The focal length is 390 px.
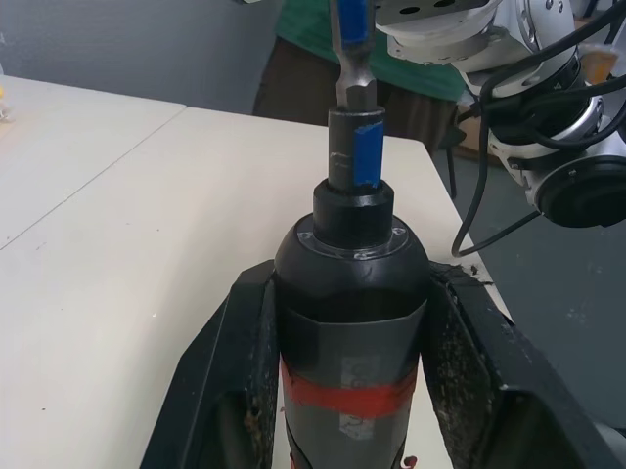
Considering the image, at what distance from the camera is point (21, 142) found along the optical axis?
44.4 centimetres

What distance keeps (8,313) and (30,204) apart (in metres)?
0.14

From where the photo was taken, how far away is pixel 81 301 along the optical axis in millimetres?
261

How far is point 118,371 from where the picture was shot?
222 mm

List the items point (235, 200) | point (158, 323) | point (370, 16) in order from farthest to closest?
point (235, 200) > point (158, 323) > point (370, 16)

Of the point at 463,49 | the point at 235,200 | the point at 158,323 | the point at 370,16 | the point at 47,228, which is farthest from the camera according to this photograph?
the point at 235,200

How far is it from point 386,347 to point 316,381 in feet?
0.06

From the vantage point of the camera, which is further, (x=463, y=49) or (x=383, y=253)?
(x=463, y=49)

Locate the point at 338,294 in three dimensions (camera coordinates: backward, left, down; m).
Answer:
(-0.073, -0.005, 0.011)

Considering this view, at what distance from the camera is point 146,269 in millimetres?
296

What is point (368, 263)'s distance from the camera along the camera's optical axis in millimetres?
73

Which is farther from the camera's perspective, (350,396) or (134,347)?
(134,347)

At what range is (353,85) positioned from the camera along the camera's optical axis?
69 millimetres

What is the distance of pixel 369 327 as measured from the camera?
0.07m

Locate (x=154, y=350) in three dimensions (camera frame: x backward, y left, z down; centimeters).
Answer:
(-23.7, 9.9, 7.1)

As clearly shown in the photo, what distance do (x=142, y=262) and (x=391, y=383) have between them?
0.881 ft

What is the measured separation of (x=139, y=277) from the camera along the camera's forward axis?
28.7 centimetres

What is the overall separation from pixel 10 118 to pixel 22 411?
45.4 cm

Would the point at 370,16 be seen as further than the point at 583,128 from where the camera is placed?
No

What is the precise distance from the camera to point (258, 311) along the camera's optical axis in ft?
0.23

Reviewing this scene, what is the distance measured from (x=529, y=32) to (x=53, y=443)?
0.32 metres

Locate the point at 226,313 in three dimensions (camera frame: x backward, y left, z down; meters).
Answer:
(-0.072, 0.016, 0.014)

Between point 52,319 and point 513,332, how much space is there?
274 millimetres
